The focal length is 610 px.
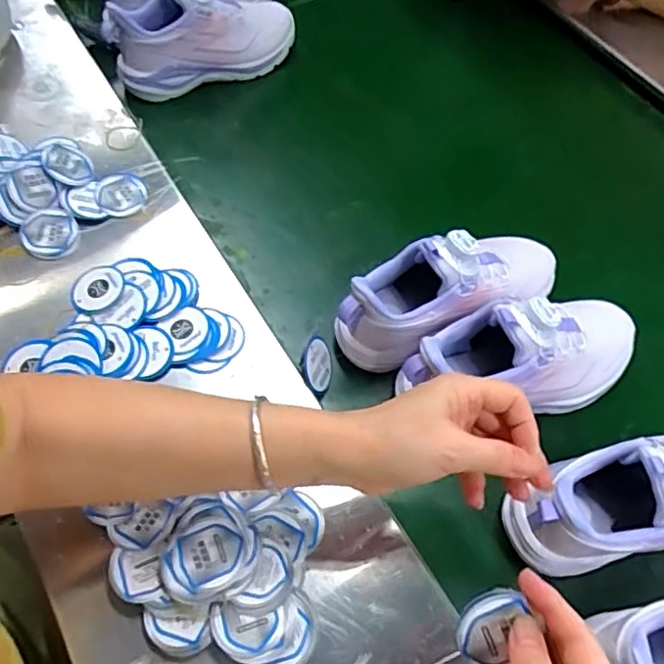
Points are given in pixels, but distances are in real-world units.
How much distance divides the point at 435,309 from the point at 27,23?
0.564 meters

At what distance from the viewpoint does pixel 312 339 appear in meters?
0.515

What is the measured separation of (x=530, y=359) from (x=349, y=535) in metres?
0.220

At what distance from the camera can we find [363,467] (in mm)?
357

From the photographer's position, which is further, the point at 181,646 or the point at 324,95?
the point at 324,95

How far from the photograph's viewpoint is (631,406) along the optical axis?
0.570m

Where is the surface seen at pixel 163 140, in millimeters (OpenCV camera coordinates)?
(-181, -205, 645)

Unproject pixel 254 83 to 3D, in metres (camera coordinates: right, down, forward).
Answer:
(-0.090, -0.286, 0.694)

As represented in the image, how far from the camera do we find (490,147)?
2.206 ft

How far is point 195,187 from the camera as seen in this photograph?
617mm

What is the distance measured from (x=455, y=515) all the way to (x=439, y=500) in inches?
0.68

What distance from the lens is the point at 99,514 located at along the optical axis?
431 millimetres

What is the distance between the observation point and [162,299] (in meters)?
0.520

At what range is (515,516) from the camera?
45.1 cm

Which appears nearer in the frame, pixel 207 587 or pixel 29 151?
pixel 207 587

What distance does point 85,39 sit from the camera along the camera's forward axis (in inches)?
27.26

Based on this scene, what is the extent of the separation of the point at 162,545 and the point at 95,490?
8.0 centimetres

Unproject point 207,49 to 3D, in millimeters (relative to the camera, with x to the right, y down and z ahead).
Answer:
(-135, -306, 652)

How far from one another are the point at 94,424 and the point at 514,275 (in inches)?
14.48

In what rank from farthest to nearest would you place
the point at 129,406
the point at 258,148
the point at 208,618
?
1. the point at 258,148
2. the point at 208,618
3. the point at 129,406

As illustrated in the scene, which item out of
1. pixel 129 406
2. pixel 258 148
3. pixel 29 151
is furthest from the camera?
pixel 258 148

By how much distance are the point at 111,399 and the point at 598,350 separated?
1.270ft
